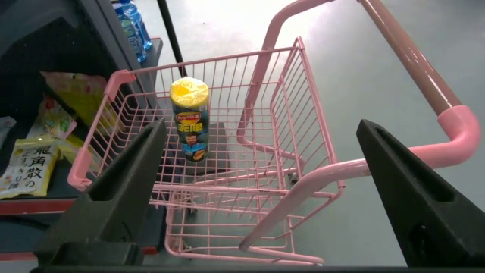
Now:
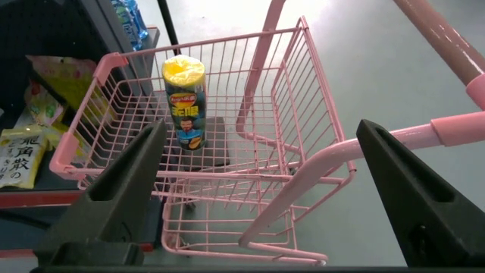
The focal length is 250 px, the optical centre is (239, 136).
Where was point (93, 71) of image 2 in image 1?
[104, 88]
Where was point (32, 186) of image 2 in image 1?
[45, 194]
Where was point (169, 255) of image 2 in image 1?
[171, 258]
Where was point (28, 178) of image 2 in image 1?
[41, 187]
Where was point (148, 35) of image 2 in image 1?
[152, 45]
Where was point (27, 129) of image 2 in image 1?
[39, 139]
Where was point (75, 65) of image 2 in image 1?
[86, 80]
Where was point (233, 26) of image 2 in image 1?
[234, 32]
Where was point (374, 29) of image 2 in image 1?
[372, 35]
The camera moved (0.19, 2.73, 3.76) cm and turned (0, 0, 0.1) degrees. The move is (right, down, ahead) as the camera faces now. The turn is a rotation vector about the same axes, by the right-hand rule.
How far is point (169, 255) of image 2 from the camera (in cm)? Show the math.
Same point in image 1: (171, 258)
Lens distortion: small
Without the rotation = (171, 258) rotated by (0, 0, -0.1) degrees = (171, 258)
Parallax in y = 258 - 255 = 3 px, too small to triangulate
Estimated depth: about 87.1 cm
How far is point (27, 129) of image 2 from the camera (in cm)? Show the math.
Same point in image 1: (39, 139)
Lens distortion: small
Without the rotation = (39, 139) rotated by (0, 0, -0.1) degrees = (39, 139)
Parallax in x = 39 - 27 = 12 px
Pixels from centre = 39 - 239 = -200 px
Depth = (focal length * move right - pixels from centre * move ahead) / parallax = (250 * 0.19 - (-200) * 3.76) / 12 = (47.5 - (-752)) / 12 = 799.5 / 12 = 66.6 cm
